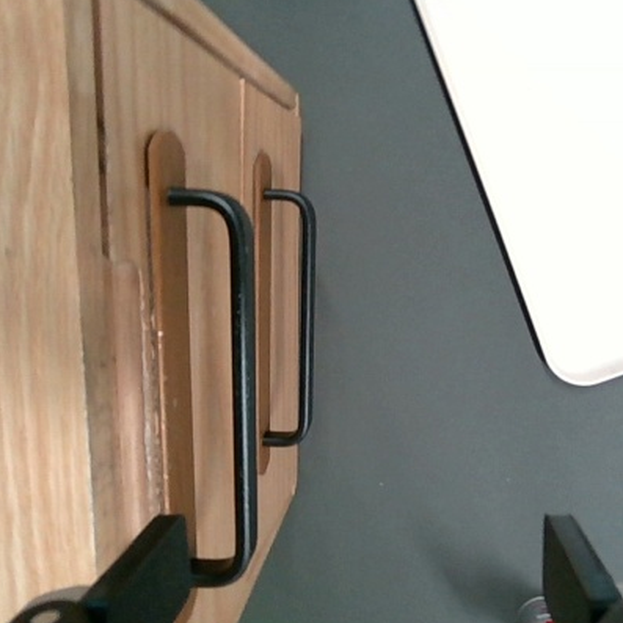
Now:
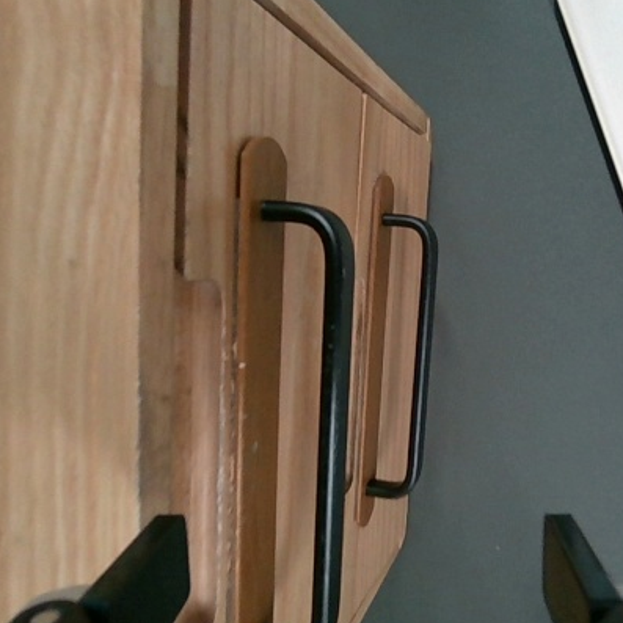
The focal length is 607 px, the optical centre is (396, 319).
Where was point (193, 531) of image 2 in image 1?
[126, 480]
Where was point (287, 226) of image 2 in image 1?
[188, 209]
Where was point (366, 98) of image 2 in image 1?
[243, 83]
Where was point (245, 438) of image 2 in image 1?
[167, 396]
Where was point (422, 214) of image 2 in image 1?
[296, 186]
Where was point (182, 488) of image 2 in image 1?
[115, 443]
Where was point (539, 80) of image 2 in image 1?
[397, 60]
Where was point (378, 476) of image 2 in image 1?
[272, 427]
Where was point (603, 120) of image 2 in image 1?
[454, 97]
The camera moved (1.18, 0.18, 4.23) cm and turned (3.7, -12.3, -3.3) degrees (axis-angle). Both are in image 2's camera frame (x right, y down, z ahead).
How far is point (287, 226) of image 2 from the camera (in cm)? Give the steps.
Match in image 1: (188, 209)
Lens distortion: small
With the camera's turn undone = (188, 209) rotated by (-3.7, 12.3, 3.3) degrees = (332, 246)
Parallax in x = 332 - 287 = 45 px
Pixels from centre = 332 - 396 = -64 px
Depth = (focal length · move right - pixels from centre · move ahead) / parallax = (607 · 1.18 - (-64) · 4.23) / 45 = (716.26 - (-270.72)) / 45 = 986.98 / 45 = 21.9 cm
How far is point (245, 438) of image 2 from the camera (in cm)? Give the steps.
Match in image 1: (167, 396)
Lens distortion: small
With the camera's turn undone = (167, 396) rotated by (-3.7, 12.3, 3.3) degrees = (300, 422)
Parallax in x = 300 - 245 = 55 px
Pixels from centre = 300 - 396 = -96 px
Depth = (focal length · move right - pixels from centre · move ahead) / parallax = (607 · 1.18 - (-96) · 4.23) / 55 = (716.26 - (-406.08)) / 55 = 1122.34 / 55 = 20.4 cm
